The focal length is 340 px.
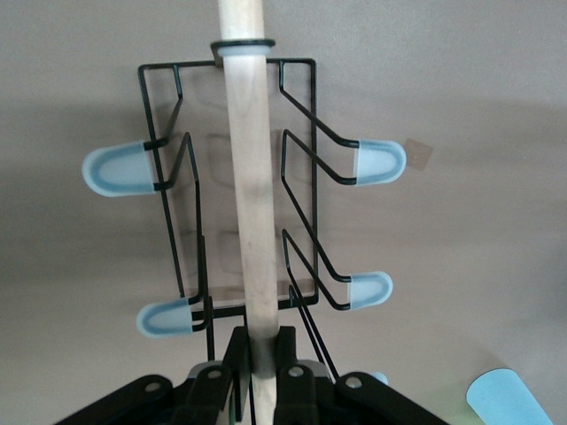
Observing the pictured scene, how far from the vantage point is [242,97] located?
11.1cm

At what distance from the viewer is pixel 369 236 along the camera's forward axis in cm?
34.5

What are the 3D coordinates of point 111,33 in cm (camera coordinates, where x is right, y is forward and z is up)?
(-12.7, 24.7, 13.3)

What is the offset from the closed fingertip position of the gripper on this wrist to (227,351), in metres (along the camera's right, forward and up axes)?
(-0.014, -0.025, 0.008)

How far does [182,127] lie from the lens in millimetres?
279

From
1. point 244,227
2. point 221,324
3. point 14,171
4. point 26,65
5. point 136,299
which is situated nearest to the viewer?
point 244,227

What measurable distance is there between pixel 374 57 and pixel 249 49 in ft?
0.682

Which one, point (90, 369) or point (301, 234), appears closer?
point (301, 234)

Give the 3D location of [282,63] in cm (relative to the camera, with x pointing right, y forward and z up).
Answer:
(-0.3, 26.8, 12.0)

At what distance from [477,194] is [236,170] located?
1.002 ft

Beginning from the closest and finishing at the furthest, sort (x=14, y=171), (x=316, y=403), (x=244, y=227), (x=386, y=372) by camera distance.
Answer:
(x=316, y=403), (x=244, y=227), (x=14, y=171), (x=386, y=372)

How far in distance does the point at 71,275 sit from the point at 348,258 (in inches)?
10.50

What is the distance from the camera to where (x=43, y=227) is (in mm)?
296

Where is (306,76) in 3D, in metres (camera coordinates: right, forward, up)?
(0.016, 0.277, 0.113)

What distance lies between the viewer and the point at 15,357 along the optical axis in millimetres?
343

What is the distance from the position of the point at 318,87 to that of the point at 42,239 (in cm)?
27.3

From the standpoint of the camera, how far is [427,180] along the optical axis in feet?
1.080

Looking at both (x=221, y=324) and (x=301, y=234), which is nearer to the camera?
(x=301, y=234)

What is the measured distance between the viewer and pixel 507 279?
0.394m

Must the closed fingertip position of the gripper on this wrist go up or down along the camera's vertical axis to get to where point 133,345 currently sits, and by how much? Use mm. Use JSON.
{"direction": "down", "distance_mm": 74}

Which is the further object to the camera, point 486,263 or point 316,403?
point 486,263

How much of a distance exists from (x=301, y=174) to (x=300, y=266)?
0.095 m

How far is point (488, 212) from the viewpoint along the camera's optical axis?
0.354 metres

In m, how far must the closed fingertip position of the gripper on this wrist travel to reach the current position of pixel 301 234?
0.177

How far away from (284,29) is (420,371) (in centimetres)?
42.0

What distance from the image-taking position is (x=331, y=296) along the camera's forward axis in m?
0.363

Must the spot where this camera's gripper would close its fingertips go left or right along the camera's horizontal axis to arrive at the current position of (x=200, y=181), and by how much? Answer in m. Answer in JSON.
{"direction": "left", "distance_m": 0.064}
